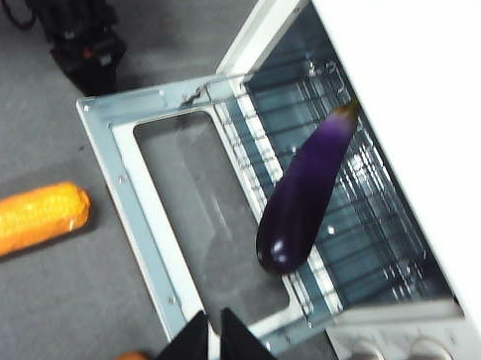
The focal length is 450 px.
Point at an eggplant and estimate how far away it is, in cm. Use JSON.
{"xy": [303, 192], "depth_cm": 38.1}
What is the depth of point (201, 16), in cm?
54.7
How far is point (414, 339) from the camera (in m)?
0.35
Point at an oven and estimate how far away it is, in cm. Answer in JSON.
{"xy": [422, 68], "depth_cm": 34.1}
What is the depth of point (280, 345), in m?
0.46
